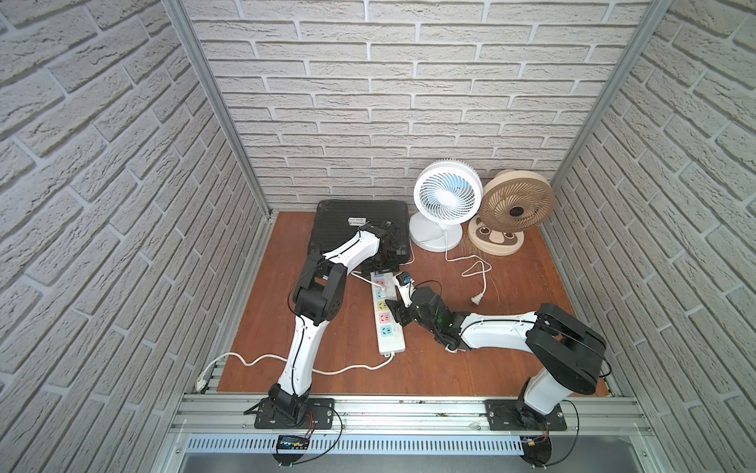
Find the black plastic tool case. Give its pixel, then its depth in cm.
(334, 220), 108.8 cm
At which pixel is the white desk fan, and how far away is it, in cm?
(446, 199), 93.7 cm
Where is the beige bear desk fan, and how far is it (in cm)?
(514, 203), 92.0 cm
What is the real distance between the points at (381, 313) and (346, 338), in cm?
13.3
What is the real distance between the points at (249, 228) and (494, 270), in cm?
96.3
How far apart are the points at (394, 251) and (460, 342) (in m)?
0.435
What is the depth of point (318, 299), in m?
0.597
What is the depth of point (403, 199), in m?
1.225
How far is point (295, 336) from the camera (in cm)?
62.8
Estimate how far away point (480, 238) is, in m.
1.111
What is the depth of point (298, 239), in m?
1.143
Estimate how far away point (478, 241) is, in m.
1.107
